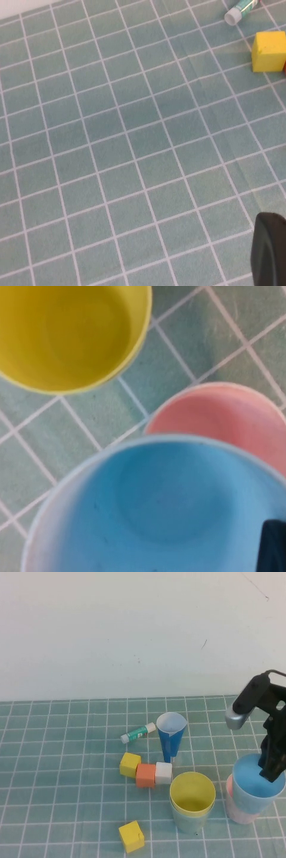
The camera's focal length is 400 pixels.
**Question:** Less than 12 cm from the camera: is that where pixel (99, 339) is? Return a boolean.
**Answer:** false

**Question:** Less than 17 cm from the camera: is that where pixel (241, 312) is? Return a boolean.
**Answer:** false

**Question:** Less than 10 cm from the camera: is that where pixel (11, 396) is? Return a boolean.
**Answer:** false

